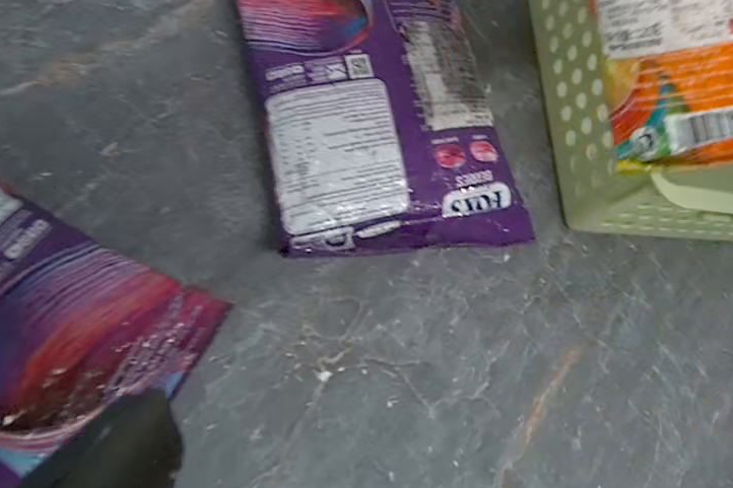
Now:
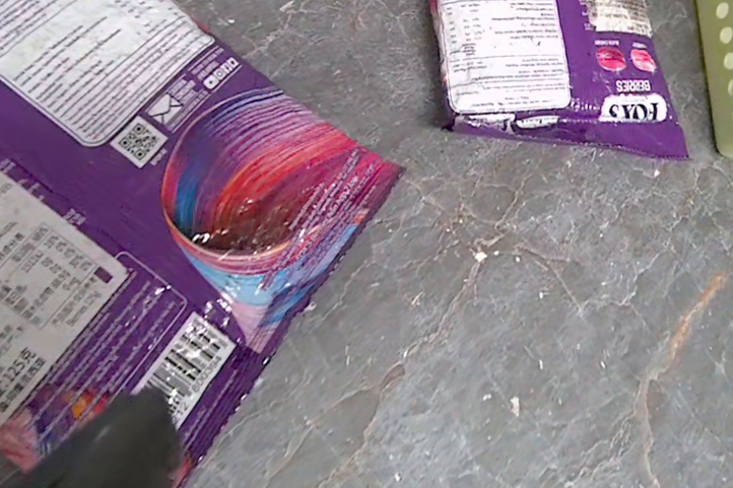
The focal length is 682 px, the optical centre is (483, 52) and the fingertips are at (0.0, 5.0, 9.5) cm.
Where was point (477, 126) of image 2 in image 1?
[313, 246]
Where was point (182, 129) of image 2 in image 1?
out of view
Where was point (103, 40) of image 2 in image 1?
out of view
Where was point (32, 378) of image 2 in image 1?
out of view
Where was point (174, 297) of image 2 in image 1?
out of view
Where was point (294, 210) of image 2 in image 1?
[110, 371]
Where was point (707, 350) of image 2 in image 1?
[562, 428]
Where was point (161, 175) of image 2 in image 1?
out of view
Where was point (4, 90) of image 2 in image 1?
out of view
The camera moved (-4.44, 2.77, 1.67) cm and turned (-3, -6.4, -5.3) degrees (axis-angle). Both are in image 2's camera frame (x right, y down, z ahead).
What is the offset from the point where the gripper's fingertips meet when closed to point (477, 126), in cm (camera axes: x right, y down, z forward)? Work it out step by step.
Same point in image 1: (313, 246)
Lens distortion: small
Without the rotation = (313, 246) rotated by (3, 6.4, 5.3) degrees = (379, 192)
Parallax in x = 379 - 477 = -98 px
Pixels from centre = 379 - 483 = -104 px
Depth = (focal length × move right - pixels from centre × move ahead) / parallax = (682 × (-4.44) - (-104) × 1.67) / (-98) = (-3028.08 - (-173.68)) / (-98) = -2854.4 / (-98) = 29.1 cm
Right of the camera ≈ -0.3 cm
Down from the camera ≈ 3.0 cm
From the fingertips = (right, down, depth) - fingertips = (-0.3, 3.0, 29.1) - (0.0, 5.0, 9.5) = (-0.3, -2.0, 19.6) cm
Would the fingertips close on that exact spot? no
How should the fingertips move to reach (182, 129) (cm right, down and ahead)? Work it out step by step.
Same point in image 1: out of view, so can't triangulate
Depth by eye ≈ 22.7 cm
Right of the camera ≈ -10.0 cm
Down from the camera ≈ 2.4 cm
From the fingertips = (right, down, depth) - fingertips = (-10.0, 2.4, 22.7) - (0.0, 5.0, 9.5) = (-10.0, -2.6, 13.2) cm
Would the fingertips close on that exact spot? no
